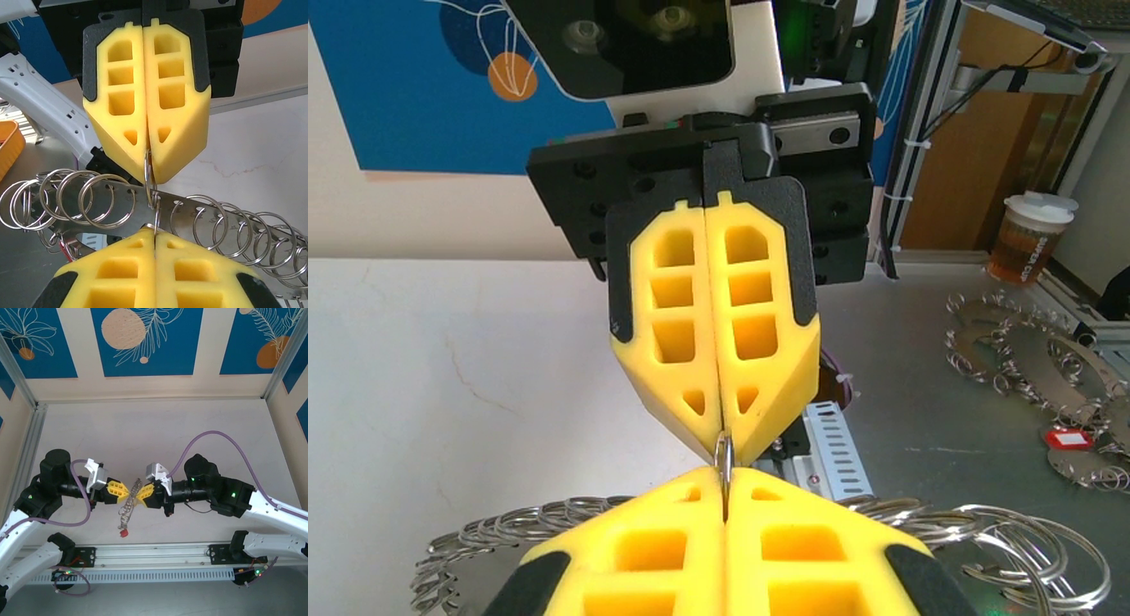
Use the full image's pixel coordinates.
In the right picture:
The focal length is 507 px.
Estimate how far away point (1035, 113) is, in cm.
96.8
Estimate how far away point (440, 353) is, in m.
0.592
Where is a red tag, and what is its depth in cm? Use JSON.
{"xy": [1068, 439], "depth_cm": 53.4}
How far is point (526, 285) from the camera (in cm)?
71.9
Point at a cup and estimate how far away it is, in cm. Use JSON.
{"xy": [1030, 237], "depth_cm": 76.3}
